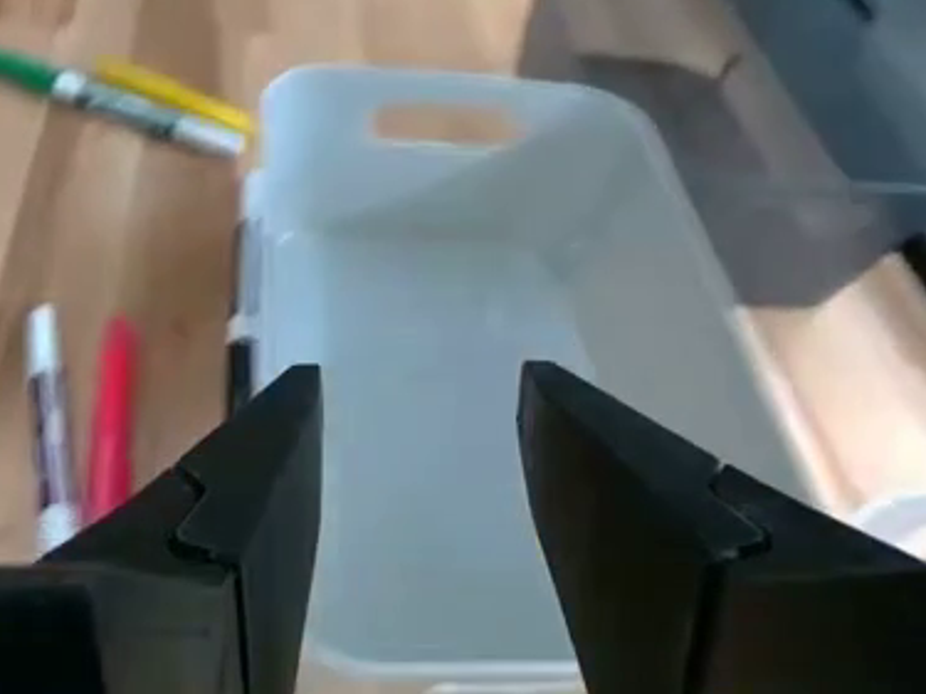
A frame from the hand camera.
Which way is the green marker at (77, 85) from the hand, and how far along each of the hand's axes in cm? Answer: left: 13.6, up: 0.3 and forward: 26.6
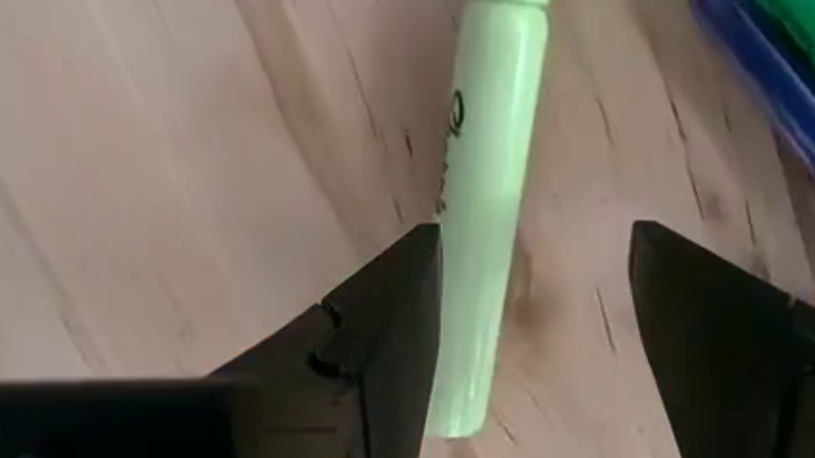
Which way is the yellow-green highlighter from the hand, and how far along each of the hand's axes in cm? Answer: left: 0.8, up: 2.5 and forward: 0.8
